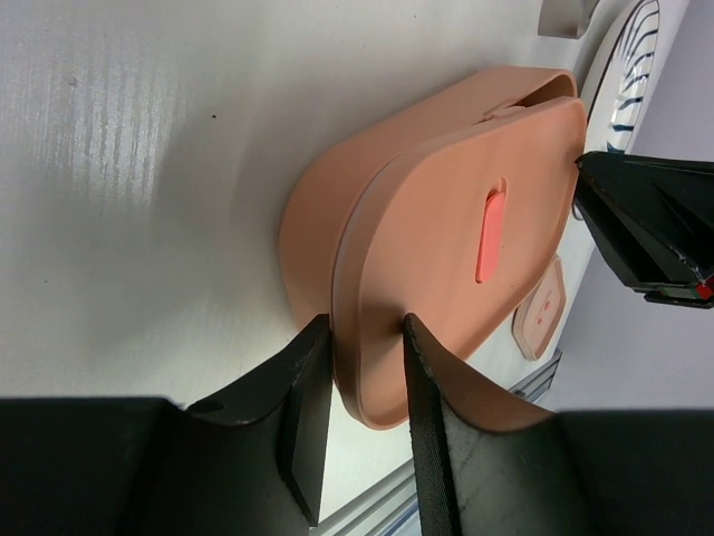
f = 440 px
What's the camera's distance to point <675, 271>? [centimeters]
~22.0 cm
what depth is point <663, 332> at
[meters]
~0.658 m
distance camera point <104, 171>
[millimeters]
~108 mm
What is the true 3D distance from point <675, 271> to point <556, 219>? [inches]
~2.5 in
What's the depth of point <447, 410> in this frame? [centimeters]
~7.1 cm
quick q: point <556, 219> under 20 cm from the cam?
no
